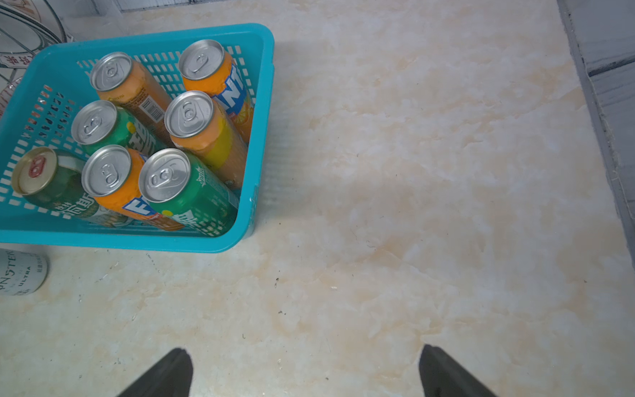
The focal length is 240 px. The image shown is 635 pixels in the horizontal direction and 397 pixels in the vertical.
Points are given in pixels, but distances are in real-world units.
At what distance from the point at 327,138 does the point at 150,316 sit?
0.33 m

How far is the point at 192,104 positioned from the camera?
250 mm

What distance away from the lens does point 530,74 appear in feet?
1.16

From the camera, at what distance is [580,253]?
27.3 centimetres

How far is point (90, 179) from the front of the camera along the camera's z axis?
23.6cm

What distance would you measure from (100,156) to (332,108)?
11.45 inches

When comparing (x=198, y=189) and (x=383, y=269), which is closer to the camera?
(x=198, y=189)

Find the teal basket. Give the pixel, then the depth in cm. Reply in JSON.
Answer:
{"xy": [115, 243], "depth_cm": 22.3}

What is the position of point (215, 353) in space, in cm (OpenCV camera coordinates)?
(-12.3, 17.4, 27.6)

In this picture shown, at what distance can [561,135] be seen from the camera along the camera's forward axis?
1.052ft

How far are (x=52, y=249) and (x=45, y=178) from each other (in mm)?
181

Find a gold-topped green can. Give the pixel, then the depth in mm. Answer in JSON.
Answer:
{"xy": [37, 171], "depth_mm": 248}

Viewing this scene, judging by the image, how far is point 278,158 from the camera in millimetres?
352

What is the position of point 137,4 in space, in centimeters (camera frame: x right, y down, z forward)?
(-39.0, -38.9, 52.5)

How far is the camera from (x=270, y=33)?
0.29 m

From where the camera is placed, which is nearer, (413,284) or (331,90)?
(413,284)

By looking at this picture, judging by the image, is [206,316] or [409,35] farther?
[409,35]

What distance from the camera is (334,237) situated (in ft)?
1.00

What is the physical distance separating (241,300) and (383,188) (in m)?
0.23
